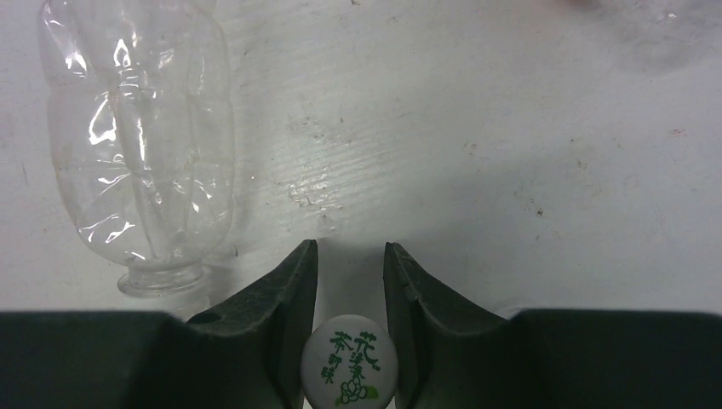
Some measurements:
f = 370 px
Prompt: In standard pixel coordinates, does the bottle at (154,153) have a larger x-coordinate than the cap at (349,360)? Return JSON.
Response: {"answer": "no"}

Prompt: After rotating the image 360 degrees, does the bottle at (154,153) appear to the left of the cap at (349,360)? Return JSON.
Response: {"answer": "yes"}

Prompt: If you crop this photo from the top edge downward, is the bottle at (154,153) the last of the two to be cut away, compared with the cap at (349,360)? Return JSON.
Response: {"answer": "no"}

